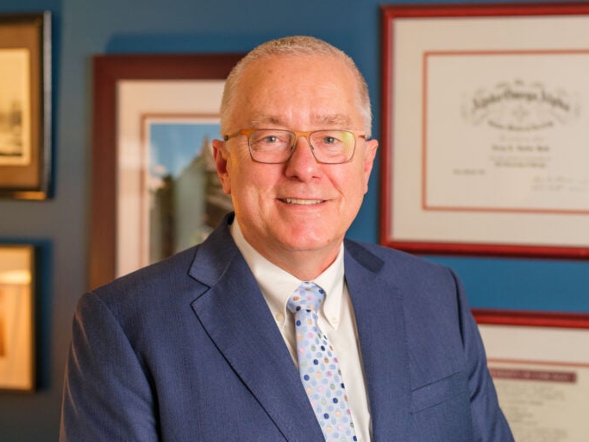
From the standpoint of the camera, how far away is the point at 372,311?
64.9 inches

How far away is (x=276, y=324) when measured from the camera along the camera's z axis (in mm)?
1521

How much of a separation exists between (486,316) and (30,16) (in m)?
1.71

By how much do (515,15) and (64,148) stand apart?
1.46m

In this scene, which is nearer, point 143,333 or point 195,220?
point 143,333

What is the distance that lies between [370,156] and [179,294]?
54 centimetres

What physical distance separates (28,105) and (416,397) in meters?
1.59

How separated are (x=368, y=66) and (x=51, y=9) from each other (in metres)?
1.06

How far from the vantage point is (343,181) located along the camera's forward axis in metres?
1.54

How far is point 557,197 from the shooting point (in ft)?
7.24

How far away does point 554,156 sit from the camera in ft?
7.25

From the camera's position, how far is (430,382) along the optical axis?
1.64m

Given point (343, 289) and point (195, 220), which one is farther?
point (195, 220)

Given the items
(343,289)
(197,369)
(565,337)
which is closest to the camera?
(197,369)

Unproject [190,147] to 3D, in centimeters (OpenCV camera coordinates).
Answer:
(-33, -23, 238)

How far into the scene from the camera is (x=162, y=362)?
4.72 feet

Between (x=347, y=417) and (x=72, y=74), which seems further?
(x=72, y=74)

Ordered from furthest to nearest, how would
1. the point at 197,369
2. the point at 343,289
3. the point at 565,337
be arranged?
the point at 565,337
the point at 343,289
the point at 197,369

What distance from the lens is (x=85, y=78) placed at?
2446 millimetres

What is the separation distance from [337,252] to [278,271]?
165mm

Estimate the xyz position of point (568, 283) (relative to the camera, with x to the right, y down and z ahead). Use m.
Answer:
(0.81, 0.18, 2.22)

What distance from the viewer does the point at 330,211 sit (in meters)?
1.53

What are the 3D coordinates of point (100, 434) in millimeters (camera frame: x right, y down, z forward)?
(-358, 394, 1393)
